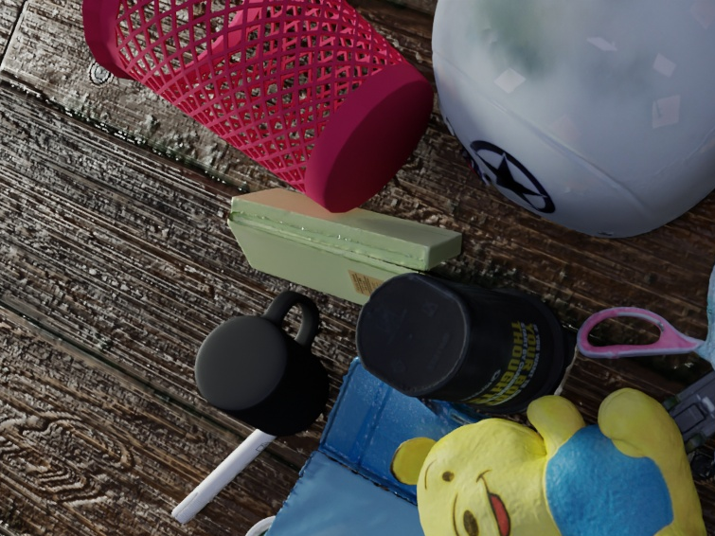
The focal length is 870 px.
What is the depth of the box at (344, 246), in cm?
71.1
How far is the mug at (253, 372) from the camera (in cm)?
70.8
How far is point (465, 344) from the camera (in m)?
0.541
